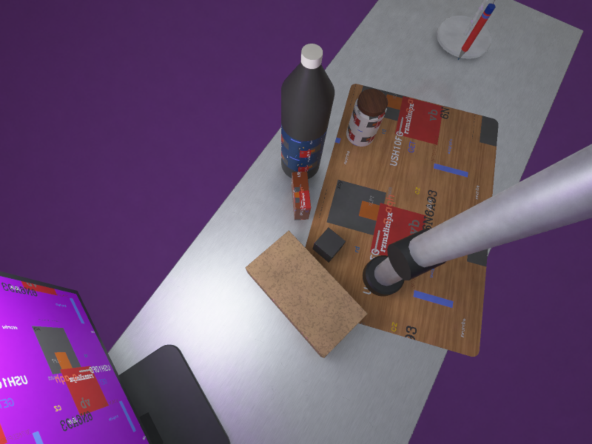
The box at column 300, row 195 or the bottle at column 305, row 113: which one is nearer the camera?
the bottle
Quick one: depth of the spot at pixel column 291, row 80? I need it in cm.
51.5 centimeters
Which has the larger depth value, the marker at column 477, row 29 or the spot at pixel column 29, row 106?
the spot at pixel column 29, row 106
Estimate depth: the jar at column 366, row 117. I need it in cm.
68.4 centimeters
Would you say the spot at pixel column 502, row 45 or the spot at pixel column 188, row 77 is farther from the camera?
the spot at pixel column 188, row 77
Can you tell how far the spot at pixel column 426, row 261 is from the camera? I need it in cm.
44.4 centimeters
At what distance from the camera does the spot at pixel column 117, row 411 appear? I need it in cm.
47.0 centimeters
I want to know how far the box at column 300, row 195 is from the bottle at column 305, row 113. I need it in cm.
17.9 centimeters
